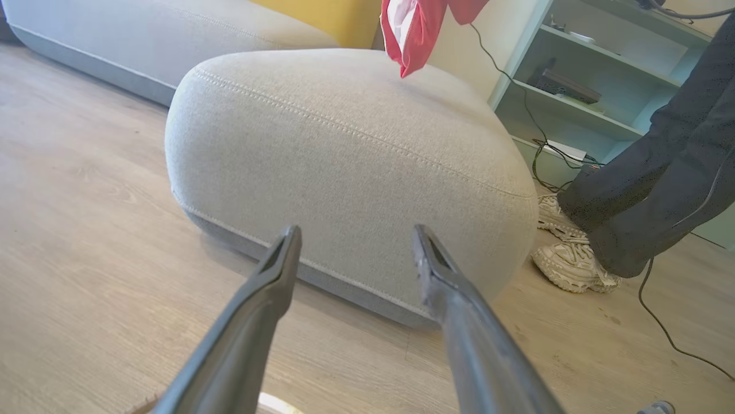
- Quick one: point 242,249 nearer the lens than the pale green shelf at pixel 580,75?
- yes
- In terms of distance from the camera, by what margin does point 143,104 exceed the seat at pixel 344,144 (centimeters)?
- Looks like 57.0 cm.
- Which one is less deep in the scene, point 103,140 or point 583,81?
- Point 103,140 is nearer.
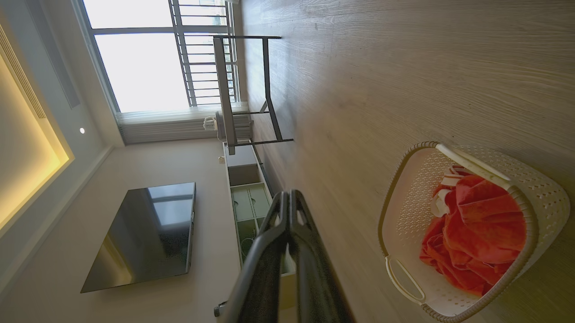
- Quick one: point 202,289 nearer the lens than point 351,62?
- no
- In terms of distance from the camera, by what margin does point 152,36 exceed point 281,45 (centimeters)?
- Looks like 140.2 cm.
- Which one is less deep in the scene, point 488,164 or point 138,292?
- Point 488,164 is nearer.
